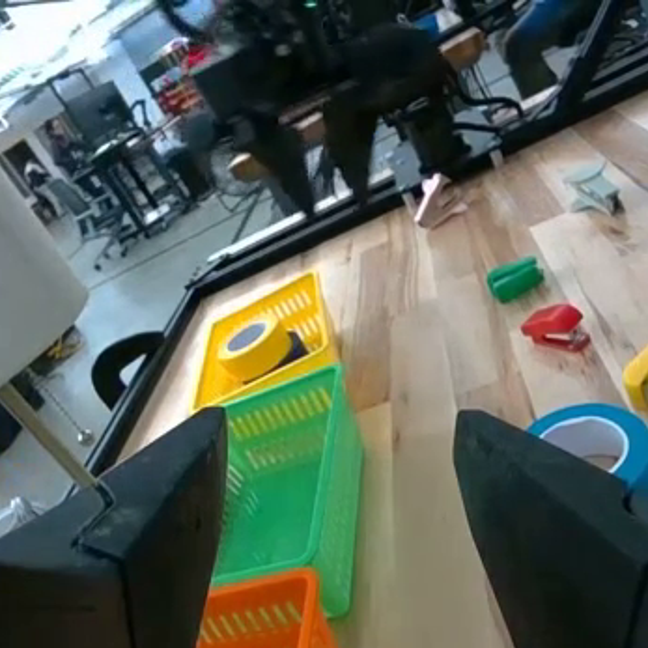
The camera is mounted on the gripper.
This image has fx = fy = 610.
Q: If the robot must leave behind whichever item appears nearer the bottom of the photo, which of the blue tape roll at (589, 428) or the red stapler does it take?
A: the red stapler
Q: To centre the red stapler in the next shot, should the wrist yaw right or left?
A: right
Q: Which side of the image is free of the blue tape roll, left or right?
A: left
